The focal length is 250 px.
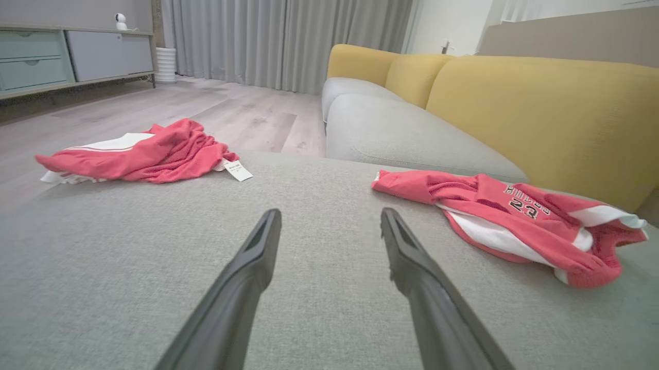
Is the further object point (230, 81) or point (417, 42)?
point (230, 81)

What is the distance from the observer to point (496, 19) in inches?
61.17

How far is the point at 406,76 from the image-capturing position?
2.04 meters

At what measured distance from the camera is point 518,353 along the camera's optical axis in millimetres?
190

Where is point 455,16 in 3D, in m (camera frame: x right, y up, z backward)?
(1.029, 1.477, -2.002)

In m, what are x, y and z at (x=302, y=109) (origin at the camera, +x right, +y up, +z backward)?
(-0.286, 0.903, -2.618)

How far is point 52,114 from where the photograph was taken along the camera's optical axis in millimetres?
1479

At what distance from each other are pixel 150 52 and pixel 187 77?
111.5 centimetres

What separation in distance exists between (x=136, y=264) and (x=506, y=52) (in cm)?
187.0

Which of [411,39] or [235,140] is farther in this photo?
[411,39]

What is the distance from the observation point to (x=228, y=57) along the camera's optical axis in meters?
3.38

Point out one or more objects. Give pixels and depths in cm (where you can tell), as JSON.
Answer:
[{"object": "low cabinet", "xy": [52, 56]}, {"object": "jersey", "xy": [473, 195], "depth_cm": 31.8}]

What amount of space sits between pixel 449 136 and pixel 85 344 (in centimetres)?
95.8

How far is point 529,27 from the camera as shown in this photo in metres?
1.23

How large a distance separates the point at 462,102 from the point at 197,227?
1337 millimetres

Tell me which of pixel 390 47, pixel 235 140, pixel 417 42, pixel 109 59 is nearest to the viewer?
pixel 235 140

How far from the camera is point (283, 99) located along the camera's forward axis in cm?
292.3

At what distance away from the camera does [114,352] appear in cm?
15.5
